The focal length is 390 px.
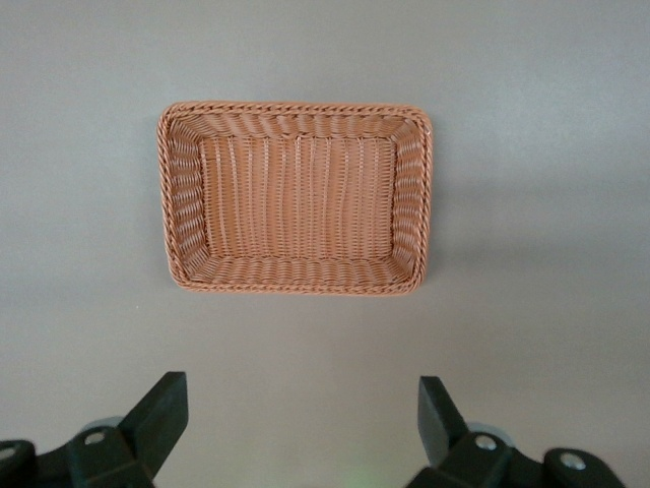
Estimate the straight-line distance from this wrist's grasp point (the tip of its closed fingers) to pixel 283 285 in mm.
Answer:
372

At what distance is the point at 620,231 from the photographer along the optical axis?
1.882 ft

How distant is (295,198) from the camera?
0.56 m

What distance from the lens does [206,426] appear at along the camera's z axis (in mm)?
640

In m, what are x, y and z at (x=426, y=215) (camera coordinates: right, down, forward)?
(0.126, -0.043, 0.508)

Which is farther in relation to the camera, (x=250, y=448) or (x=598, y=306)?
(x=250, y=448)

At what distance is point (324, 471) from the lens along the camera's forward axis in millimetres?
656

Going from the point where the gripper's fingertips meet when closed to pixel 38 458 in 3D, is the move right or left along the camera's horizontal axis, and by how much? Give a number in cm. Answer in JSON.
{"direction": "left", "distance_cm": 6.6}

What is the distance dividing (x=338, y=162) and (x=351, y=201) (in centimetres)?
5.8

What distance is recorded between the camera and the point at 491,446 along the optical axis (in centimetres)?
10.2

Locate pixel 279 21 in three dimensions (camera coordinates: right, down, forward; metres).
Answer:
(-0.064, -0.299, 0.517)

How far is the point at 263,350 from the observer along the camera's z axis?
613 mm

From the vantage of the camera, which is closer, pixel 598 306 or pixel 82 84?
pixel 82 84

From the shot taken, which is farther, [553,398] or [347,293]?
[553,398]

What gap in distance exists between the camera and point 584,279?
0.59m

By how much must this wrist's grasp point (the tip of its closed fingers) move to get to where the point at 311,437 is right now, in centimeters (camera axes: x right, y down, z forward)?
(-1.7, 24.8, 47.9)

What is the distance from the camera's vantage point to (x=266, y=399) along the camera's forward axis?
62.9 cm

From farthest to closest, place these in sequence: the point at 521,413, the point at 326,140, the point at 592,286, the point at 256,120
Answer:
the point at 521,413 → the point at 592,286 → the point at 326,140 → the point at 256,120

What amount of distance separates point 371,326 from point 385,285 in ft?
0.33

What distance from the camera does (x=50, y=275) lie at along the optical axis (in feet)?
1.93

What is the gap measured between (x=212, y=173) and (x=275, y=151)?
0.309 ft

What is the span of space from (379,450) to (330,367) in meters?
0.17

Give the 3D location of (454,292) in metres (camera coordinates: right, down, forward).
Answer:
(0.190, 0.066, 0.593)

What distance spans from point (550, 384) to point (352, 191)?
1.452 ft

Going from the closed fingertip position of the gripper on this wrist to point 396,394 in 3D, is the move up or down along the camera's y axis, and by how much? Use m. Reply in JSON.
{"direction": "down", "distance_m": 0.172}

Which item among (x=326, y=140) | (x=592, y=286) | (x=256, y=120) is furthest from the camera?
(x=592, y=286)

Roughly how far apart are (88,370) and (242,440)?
0.884ft
